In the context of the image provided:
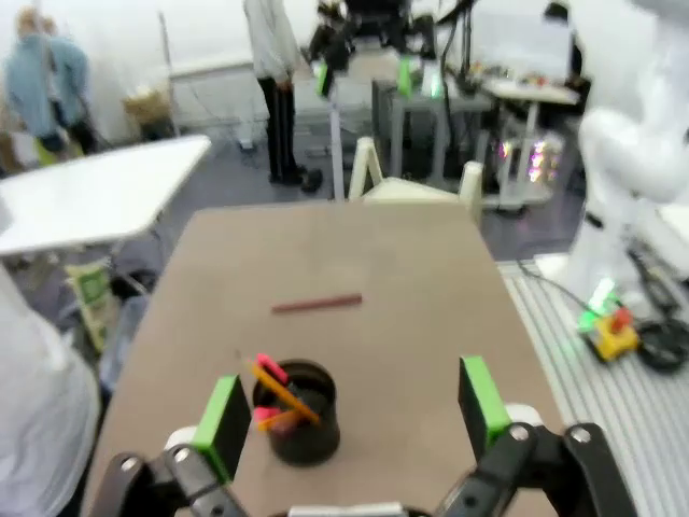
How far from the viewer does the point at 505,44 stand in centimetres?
210.7

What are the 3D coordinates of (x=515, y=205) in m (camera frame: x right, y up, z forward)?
(1.161, 0.414, 2.479)

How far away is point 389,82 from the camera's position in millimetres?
2417

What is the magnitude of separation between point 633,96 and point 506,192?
188.4 cm

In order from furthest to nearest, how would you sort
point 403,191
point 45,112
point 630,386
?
point 45,112
point 403,191
point 630,386

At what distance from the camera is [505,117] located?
247.3cm

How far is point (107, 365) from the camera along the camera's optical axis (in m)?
1.432

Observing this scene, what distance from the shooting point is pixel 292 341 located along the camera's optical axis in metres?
0.543

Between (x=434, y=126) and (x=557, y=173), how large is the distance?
1.237m

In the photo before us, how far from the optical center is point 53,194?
101.1 cm

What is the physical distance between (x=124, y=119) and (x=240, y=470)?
457.1 centimetres

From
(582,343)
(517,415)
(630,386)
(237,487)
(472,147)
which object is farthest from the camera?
(472,147)

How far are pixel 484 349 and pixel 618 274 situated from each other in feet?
1.328

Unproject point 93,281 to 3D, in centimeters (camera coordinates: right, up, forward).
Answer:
(-118.8, -7.5, 157.5)

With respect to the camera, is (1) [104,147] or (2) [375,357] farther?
(1) [104,147]

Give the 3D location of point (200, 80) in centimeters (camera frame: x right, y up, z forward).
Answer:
(-146.5, 187.9, 347.0)

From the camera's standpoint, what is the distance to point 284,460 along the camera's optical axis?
394 millimetres

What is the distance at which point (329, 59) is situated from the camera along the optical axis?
391mm

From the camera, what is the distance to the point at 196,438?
106 millimetres

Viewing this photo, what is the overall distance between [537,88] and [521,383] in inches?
89.62

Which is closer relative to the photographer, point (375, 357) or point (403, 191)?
point (375, 357)

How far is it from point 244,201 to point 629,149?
262.5 cm
